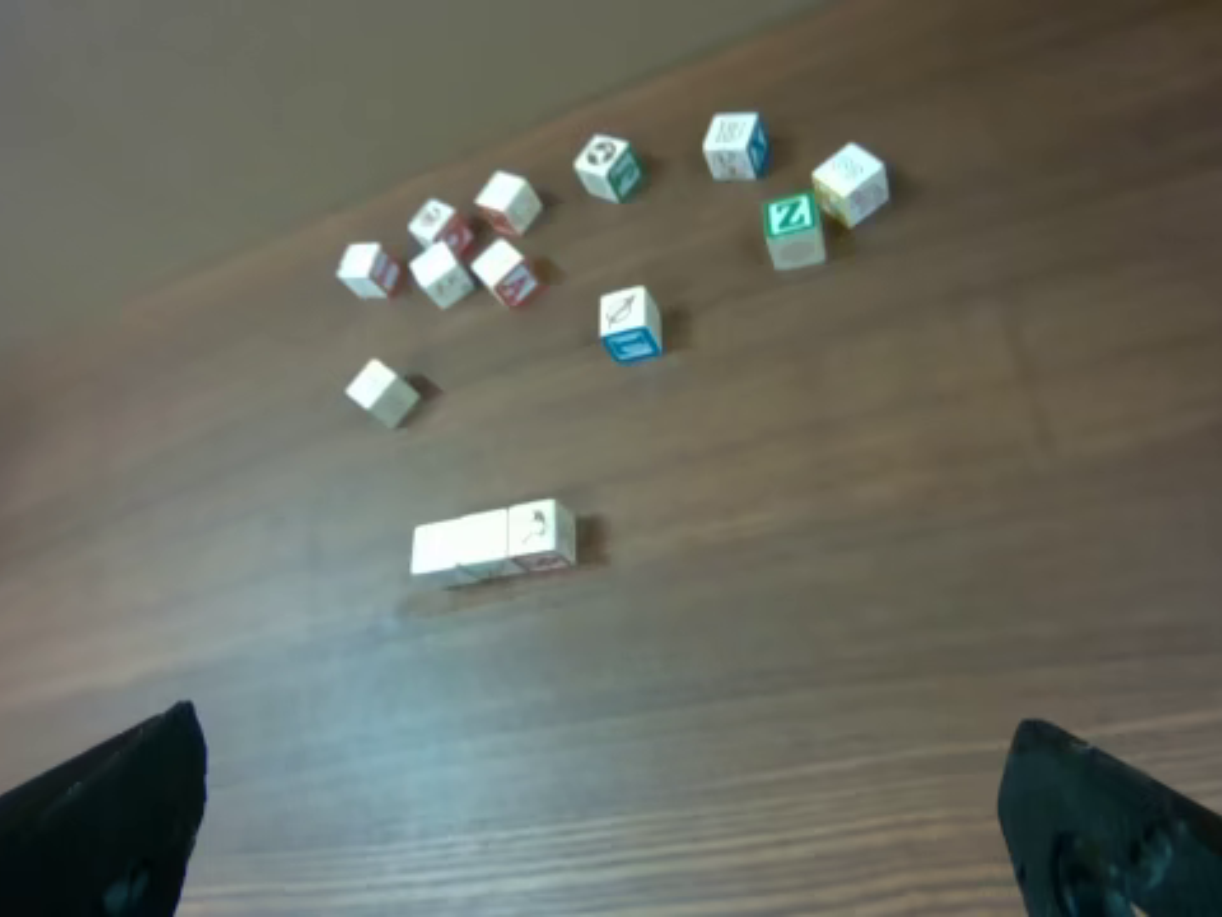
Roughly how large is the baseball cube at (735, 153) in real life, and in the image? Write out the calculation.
Actual size ≈ 4.1 cm
Opposite edges: (735, 113), (735, 179)
Apparent size = 179 − 113 = 66 px
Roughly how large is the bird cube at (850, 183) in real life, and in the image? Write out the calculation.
Actual size ≈ 3.9 cm
Opposite edges: (832, 159), (872, 212)
Apparent size = √((872 − 832)² + (212 − 159)²) = 66 px
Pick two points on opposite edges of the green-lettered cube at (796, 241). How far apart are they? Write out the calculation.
Actual size ≈ 4.0 cm
Opposite edges: (786, 199), (802, 266)
Apparent size = √((802 − 786)² + (266 − 199)²) = 69 px
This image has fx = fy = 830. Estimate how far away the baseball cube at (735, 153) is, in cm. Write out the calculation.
Depth = focal length × actual size ÷ apparent size = 830 × 4.1 ÷ 66 = 51.6 cm
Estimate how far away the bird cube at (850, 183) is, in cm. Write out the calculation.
Depth = focal length × actual size ÷ apparent size = 830 × 3.9 ÷ 66 = 49.0 cm
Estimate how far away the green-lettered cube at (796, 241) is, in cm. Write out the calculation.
Depth = focal length × actual size ÷ apparent size = 830 × 4.0 ÷ 69 = 48.1 cm
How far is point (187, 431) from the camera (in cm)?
66.4
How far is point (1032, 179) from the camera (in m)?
0.464
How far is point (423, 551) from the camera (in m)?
0.476
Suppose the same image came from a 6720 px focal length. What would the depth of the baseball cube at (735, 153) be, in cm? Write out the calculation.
Depth = focal length × actual size ÷ apparent size = 6720 × 4.1 ÷ 66 = 417.5 cm
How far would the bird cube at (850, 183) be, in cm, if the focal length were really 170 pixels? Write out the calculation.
Depth = focal length × actual size ÷ apparent size = 170 × 3.9 ÷ 66 = 10.0 cm
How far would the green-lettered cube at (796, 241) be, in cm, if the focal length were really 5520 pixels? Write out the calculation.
Depth = focal length × actual size ÷ apparent size = 5520 × 4.0 ÷ 69 = 320.0 cm
